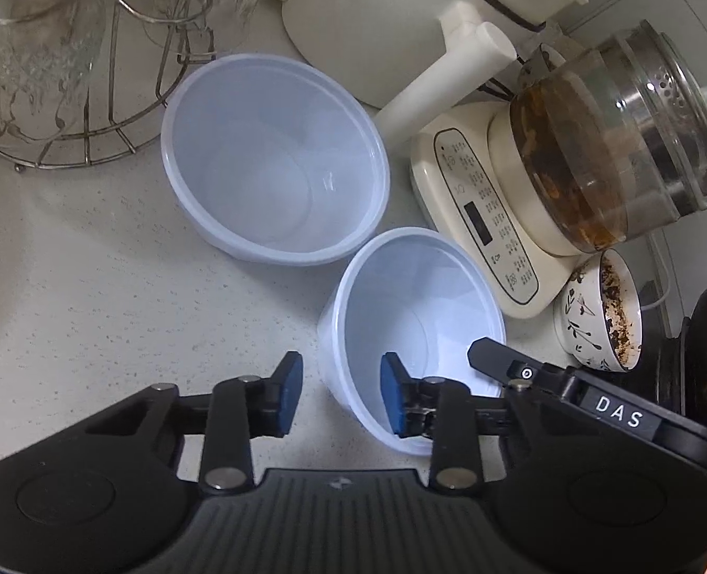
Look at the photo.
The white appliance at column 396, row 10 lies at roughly 0.189 m from the camera.
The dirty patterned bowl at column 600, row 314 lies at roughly 0.282 m from the camera.
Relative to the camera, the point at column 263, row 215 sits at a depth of 0.212 m.
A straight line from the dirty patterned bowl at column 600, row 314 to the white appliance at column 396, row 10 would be 0.275 m long.
